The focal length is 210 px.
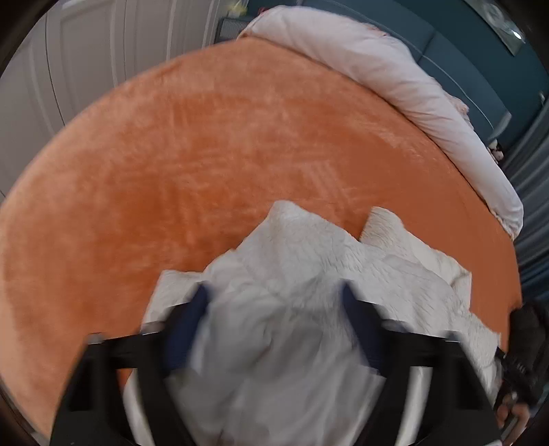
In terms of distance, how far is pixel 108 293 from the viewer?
132 millimetres

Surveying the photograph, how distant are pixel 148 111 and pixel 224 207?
204 millimetres

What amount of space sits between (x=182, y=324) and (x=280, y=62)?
650 millimetres

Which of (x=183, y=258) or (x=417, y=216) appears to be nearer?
(x=183, y=258)

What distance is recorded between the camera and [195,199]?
7.92 inches

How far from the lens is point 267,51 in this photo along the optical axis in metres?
0.503

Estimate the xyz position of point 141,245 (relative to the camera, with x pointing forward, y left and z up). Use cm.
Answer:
(16.2, 12.2, -1.4)

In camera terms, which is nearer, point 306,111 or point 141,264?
point 141,264

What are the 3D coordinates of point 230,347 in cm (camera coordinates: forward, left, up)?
(12.0, 3.0, -7.7)

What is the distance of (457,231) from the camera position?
0.366 m

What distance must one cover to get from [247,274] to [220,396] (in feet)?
0.296

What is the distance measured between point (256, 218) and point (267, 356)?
0.136m

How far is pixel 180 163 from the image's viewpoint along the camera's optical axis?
214 millimetres

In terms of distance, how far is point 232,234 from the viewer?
0.200 meters

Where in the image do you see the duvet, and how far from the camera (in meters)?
(395, 75), 0.503 meters

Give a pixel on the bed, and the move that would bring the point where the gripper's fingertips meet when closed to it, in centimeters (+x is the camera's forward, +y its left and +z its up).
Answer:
(206, 154), offset (10.0, 8.3, 12.4)

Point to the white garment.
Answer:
[309, 292]

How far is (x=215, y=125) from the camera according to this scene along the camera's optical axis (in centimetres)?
25.9

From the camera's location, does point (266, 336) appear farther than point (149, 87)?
No

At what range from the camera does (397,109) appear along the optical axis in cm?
60.8
